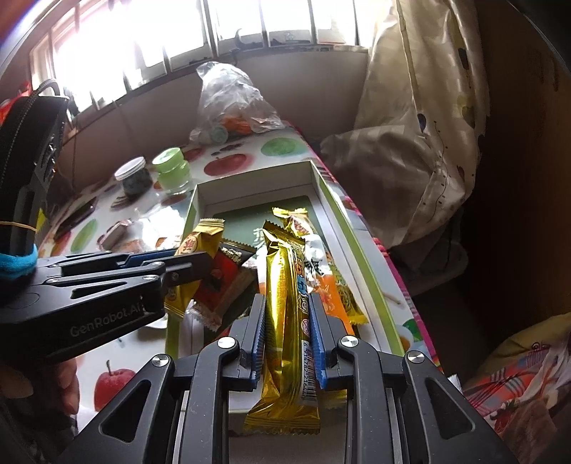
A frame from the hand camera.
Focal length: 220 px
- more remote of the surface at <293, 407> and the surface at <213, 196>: The surface at <213, 196>.
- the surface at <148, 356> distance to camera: 0.147 m.
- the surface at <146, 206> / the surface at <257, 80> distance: 0.442 m.
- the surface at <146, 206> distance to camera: 0.316 m.
